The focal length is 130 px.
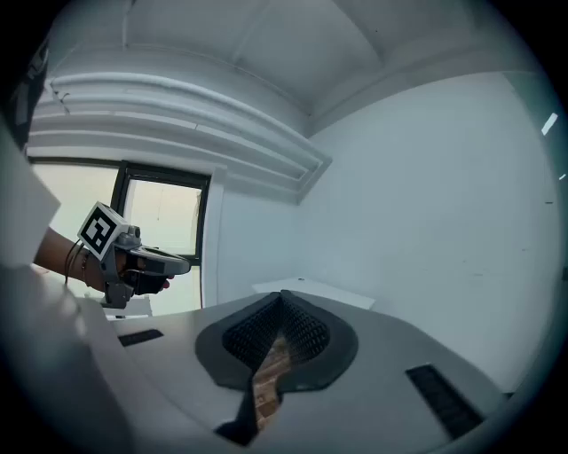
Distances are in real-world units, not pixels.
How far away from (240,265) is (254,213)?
0.528 metres

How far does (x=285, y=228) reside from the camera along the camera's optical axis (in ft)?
5.082

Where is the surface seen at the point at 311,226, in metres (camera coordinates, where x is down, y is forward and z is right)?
(0.029, 1.452, 0.309)

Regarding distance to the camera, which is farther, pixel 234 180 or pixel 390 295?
pixel 234 180

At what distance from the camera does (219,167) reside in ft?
3.632

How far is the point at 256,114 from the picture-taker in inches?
31.63

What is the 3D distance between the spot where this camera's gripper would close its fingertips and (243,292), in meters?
1.293

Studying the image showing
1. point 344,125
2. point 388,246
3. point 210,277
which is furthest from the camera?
point 344,125

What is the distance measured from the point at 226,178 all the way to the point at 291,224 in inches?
34.80

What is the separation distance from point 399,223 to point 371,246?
0.918ft

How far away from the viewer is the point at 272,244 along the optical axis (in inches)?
56.26

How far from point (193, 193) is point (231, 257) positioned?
0.769 m

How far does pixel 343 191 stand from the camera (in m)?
1.174

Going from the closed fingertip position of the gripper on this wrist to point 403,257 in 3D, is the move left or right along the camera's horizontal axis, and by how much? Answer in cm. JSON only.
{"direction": "right", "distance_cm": 83.7}

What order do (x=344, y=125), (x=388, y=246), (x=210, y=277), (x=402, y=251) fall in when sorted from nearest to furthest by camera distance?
(x=402, y=251) → (x=388, y=246) → (x=210, y=277) → (x=344, y=125)

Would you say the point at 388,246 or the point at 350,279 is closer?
the point at 388,246

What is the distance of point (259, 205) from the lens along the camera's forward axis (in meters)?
1.371

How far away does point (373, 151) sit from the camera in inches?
37.26

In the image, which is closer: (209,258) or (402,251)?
(402,251)

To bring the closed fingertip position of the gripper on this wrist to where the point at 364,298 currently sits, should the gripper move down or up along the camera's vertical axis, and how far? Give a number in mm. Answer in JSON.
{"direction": "down", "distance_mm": 493}

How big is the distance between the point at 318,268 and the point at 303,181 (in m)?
1.043

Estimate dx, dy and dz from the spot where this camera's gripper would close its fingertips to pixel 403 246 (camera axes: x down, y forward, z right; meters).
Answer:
(0.108, 0.637, 0.839)

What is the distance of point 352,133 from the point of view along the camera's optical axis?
1102 mm

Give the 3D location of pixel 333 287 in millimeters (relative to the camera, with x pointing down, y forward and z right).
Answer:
(562, 1073, 434)

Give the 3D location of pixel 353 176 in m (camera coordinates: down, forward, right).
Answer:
(-0.436, 1.099, 0.634)

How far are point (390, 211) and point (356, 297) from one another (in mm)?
685

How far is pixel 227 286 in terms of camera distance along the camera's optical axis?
110.1 centimetres
